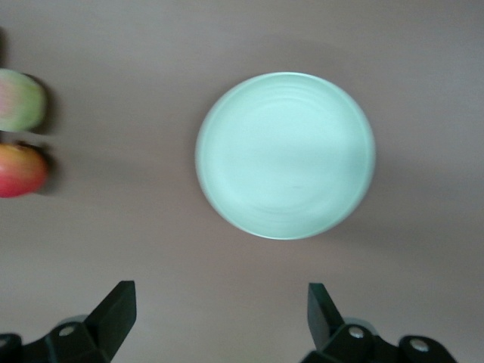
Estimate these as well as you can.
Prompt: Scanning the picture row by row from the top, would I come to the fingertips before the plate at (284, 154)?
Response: No.

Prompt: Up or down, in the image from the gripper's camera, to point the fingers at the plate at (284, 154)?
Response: Up.

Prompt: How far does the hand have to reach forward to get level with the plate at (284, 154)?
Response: Roughly 24.8 cm.

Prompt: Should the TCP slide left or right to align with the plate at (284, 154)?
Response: Right for the plate at (284, 154).

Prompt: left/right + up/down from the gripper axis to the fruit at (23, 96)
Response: You'd move 27.0 cm left and 14.5 cm up.

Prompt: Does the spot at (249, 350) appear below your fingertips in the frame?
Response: Yes.

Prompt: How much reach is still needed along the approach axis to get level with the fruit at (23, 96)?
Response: I'd say 22.8 cm.

